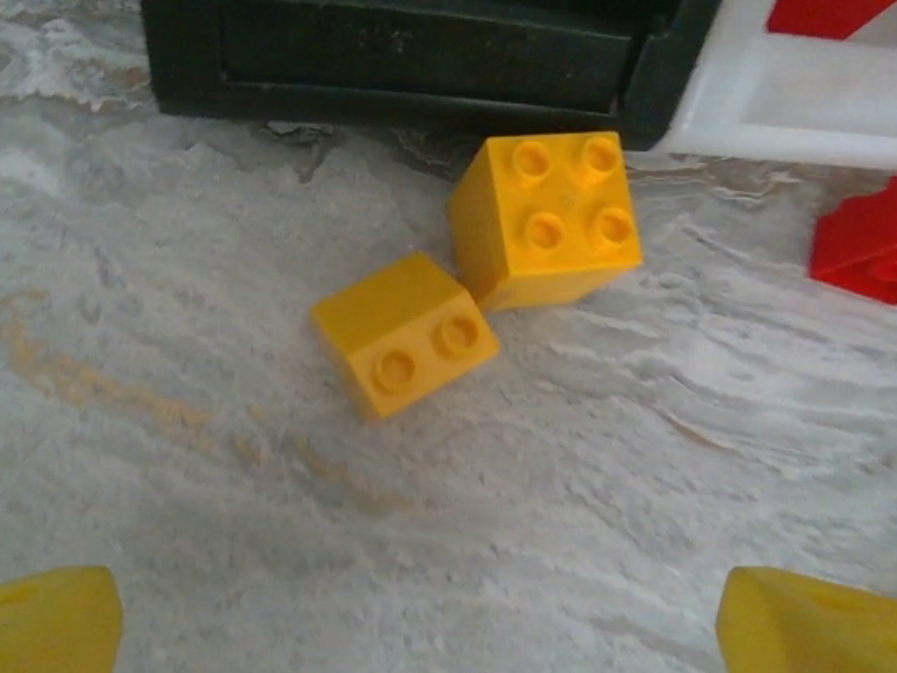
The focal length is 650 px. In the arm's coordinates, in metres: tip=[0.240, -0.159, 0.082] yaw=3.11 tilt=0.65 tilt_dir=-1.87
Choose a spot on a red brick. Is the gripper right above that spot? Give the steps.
Red brick: at (881, 237)
Spot straight below the gripper: (365, 551)
Error right in the image ≈ 0.136 m
Error up in the image ≈ 0.080 m
Image right, in the arm's axes = (cos(yaw), sin(yaw)) = (cos(3.11), sin(3.11)) = (-1.000, 0.032)
Image up, in the arm's axes = (-sin(yaw), cos(yaw)) = (-0.032, -1.000)
Move = error right × image right + error up × image up = 0.136 × (-1.000, 0.032) + 0.080 × (-0.032, -1.000) = (-0.139, -0.076) m
New position = tip + move = (0.240, -0.159) + (-0.139, -0.076) = (0.101, -0.235) m
Distance to move = √((-0.139)² + (-0.076)²) = 0.158 m
Lined up (within 0.02 m)? 0.158 ≥ 0.02, so no
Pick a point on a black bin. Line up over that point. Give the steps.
Black bin: at (402, 40)
Spot straight below the gripper: (365, 551)
Error right in the image ≈ 0.003 m
Error up in the image ≈ 0.110 m
Image right, in the arm's axes = (cos(yaw), sin(yaw)) = (cos(3.11), sin(3.11)) = (-1.000, 0.032)
Image up, in the arm's axes = (-sin(yaw), cos(yaw)) = (-0.032, -1.000)
Move = error right × image right + error up × image up = 0.003 × (-1.000, 0.032) + 0.110 × (-0.032, -1.000) = (-0.007, -0.110) m
New position = tip + move = (0.240, -0.159) + (-0.007, -0.110) = (0.233, -0.269) m
Distance to move = √((-0.007)² + (-0.110)²) = 0.110 m
Lined up before the move (within 0.02 m)? 0.110 ≥ 0.02, so no
